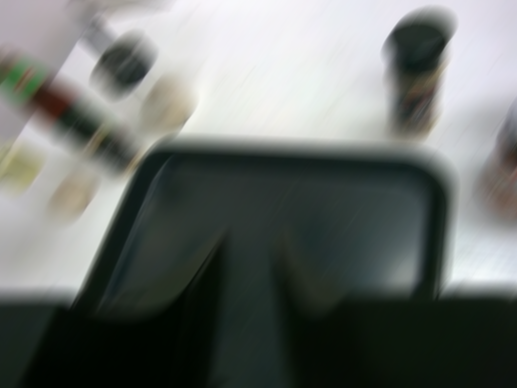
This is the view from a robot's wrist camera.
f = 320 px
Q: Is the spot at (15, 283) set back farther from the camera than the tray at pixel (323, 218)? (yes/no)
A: yes
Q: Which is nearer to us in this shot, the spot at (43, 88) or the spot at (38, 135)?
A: The spot at (43, 88) is closest.
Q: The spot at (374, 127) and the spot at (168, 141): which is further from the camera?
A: Probably the spot at (168, 141).
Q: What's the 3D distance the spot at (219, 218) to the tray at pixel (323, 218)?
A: Around 4.5 inches, point to point.
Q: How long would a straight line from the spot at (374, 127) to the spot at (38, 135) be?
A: 22.6 inches
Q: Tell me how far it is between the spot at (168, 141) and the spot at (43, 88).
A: About 5.9 inches.
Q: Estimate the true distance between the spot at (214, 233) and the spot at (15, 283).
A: Close to 12.0 inches.
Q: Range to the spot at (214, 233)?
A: It's 13.4 inches away.
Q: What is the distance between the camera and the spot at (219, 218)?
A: Its depth is about 13.6 inches.
